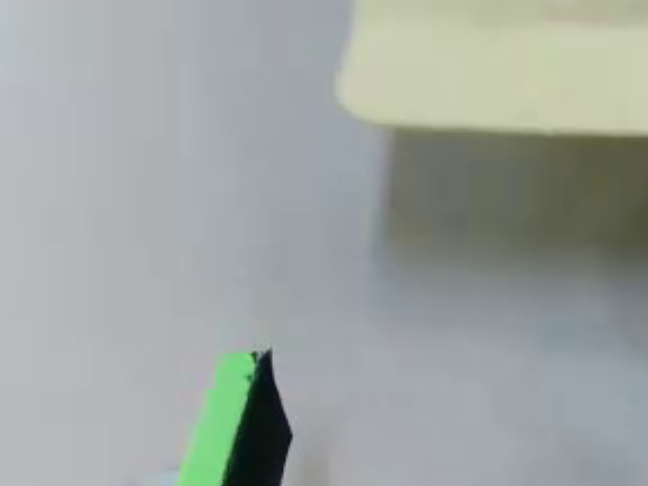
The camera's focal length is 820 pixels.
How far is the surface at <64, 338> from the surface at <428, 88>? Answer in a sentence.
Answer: Going straight from the surface at <64, 338> to the surface at <428, 88> covers 126 mm.
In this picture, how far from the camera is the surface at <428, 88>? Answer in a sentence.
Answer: Relative to the camera, the surface at <428, 88> sits at a depth of 146 mm.
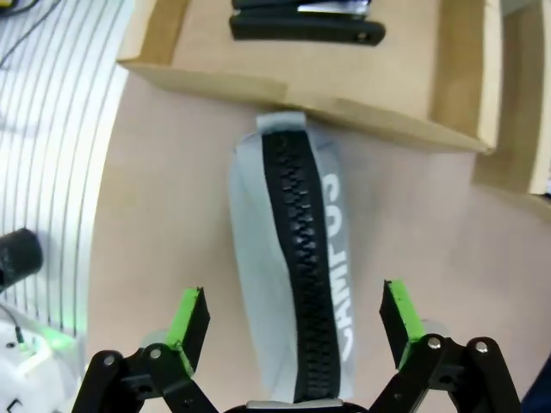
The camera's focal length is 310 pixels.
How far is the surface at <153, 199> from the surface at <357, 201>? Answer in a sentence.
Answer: Going straight from the surface at <153, 199> to the surface at <357, 201> covers 172 mm.
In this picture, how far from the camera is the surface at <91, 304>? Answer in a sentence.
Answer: Relative to the camera, the surface at <91, 304> sits at a depth of 271 mm.
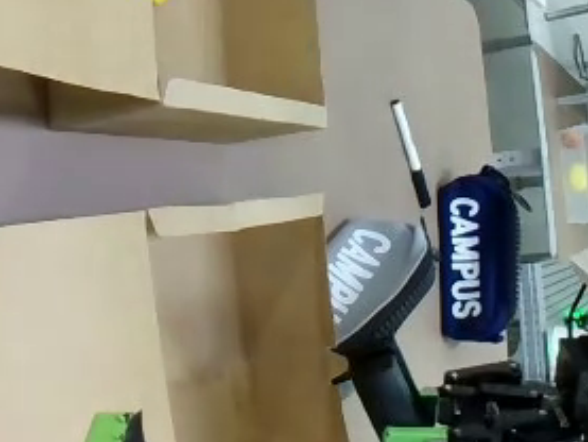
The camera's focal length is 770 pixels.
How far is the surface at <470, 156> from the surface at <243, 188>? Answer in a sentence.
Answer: Going straight from the surface at <470, 156> to the surface at <243, 188> covers 556 mm.
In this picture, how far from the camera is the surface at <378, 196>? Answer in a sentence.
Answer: Relative to the camera, the surface at <378, 196> sits at a depth of 804 mm.
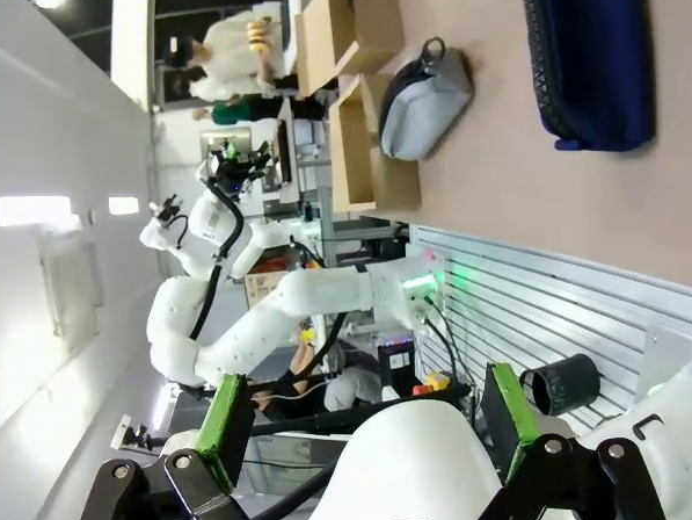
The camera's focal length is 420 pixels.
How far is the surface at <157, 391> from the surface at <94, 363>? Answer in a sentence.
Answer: Going straight from the surface at <157, 391> to the surface at <94, 363> covers 1536 mm.
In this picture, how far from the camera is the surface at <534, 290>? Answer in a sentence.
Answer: Relative to the camera, the surface at <534, 290> sits at a depth of 658 mm.
